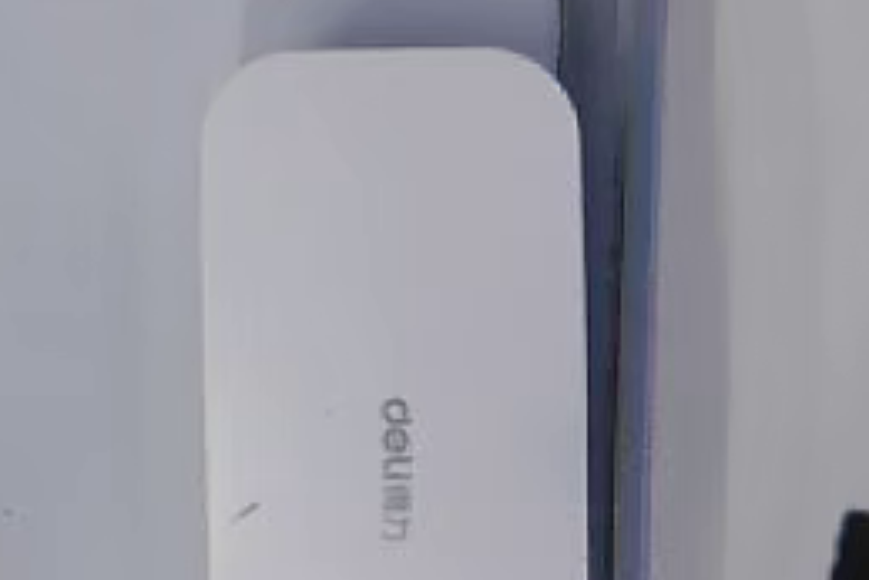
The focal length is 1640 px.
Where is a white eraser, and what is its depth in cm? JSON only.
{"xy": [394, 243], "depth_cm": 26.7}
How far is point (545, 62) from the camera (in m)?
0.294
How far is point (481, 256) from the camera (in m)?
0.268
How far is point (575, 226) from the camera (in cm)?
26.8
